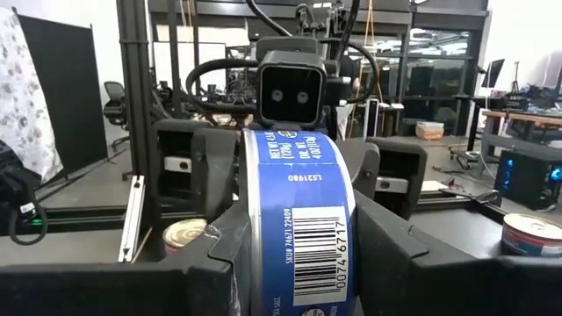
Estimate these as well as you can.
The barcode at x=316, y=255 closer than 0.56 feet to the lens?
yes
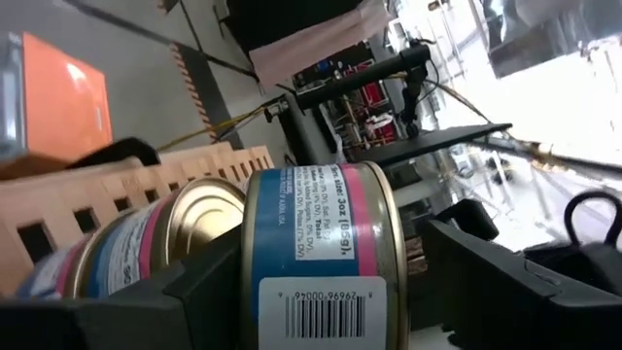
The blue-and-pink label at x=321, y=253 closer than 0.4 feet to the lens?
yes
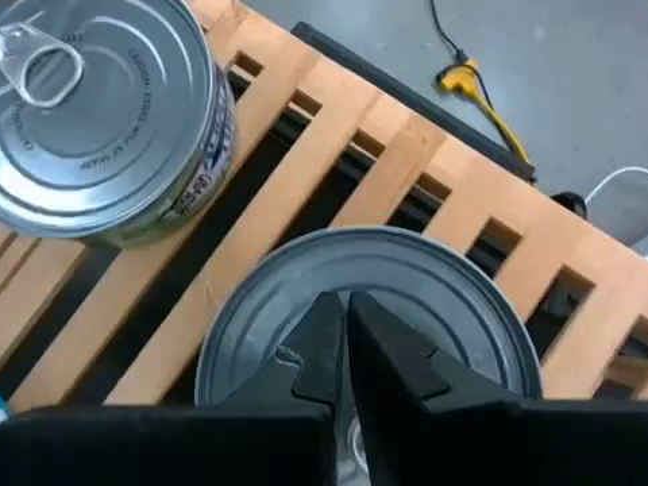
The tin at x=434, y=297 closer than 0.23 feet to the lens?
no
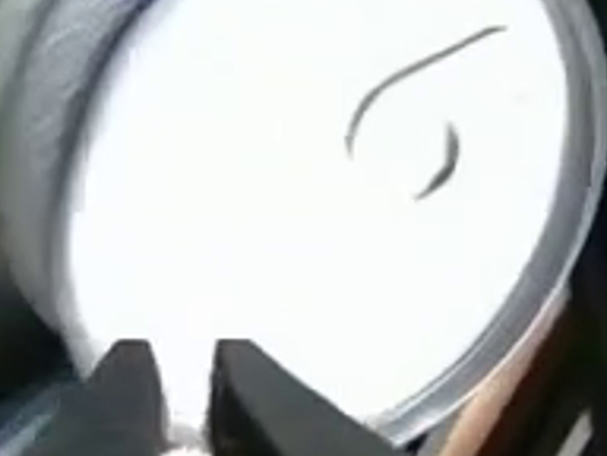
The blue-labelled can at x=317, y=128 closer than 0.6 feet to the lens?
yes
